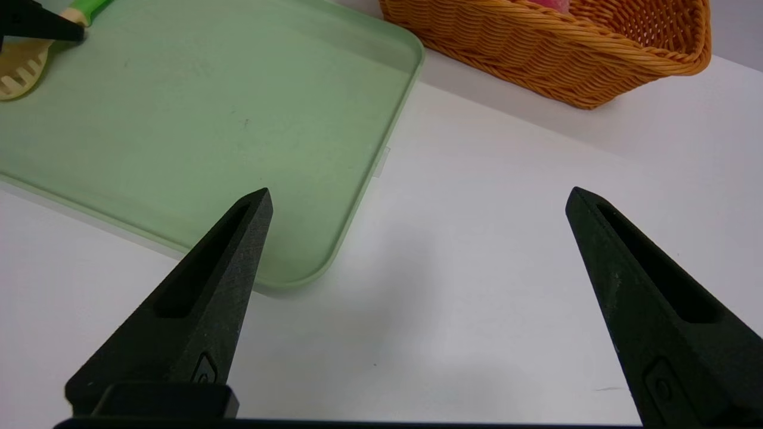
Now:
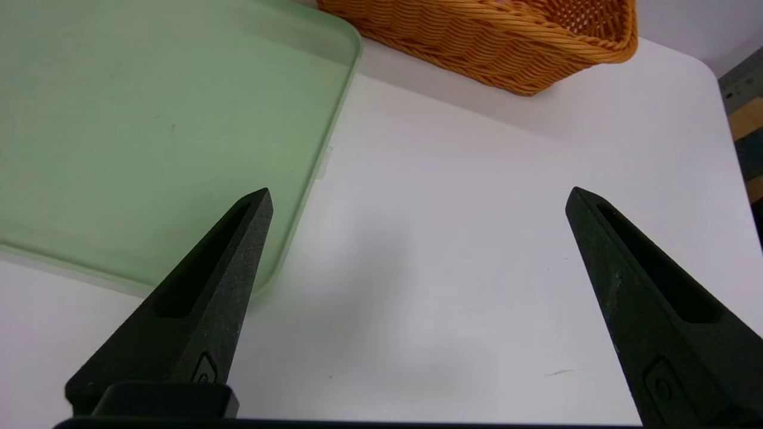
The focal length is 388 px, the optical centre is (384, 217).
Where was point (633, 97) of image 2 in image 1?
[703, 115]
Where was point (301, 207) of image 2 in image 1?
[358, 202]
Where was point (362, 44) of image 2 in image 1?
[424, 53]
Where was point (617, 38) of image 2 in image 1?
[688, 51]
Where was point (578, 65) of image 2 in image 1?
[644, 78]
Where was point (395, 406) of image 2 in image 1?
[437, 401]
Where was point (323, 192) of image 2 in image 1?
[379, 189]
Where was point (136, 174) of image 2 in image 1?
[212, 161]
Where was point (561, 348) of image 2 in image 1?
[613, 364]
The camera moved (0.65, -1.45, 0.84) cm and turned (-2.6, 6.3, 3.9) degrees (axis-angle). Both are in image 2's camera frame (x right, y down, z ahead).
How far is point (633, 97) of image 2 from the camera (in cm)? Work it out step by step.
Match in image 1: (703, 115)
Lens distortion: small
With the camera's turn undone = (703, 115) rotated by (2.6, -6.3, -3.9) degrees = (633, 86)
Disparity in y = 86 - 97 = -11 px
Pixels from centre = 86 - 217 = -131 px
Depth = (focal length * move down - pixels from centre * move ahead) / disparity = (388 * (-1.45) - (-131) * 0.84) / (-11) = (-562.6 - (-110.04)) / (-11) = -452.56 / (-11) = 41.1 cm
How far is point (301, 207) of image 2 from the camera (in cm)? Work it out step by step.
Match in image 1: (358, 202)
Lens distortion: small
With the camera's turn undone = (358, 202) rotated by (2.6, -6.3, -3.9) degrees = (313, 187)
Disparity in y = 187 - 207 = -20 px
Pixels from centre = 187 - 217 = -30 px
Depth = (focal length * move down - pixels from centre * move ahead) / disparity = (388 * (-1.45) - (-30) * 0.84) / (-20) = (-562.6 - (-25.2)) / (-20) = -537.4 / (-20) = 26.9 cm
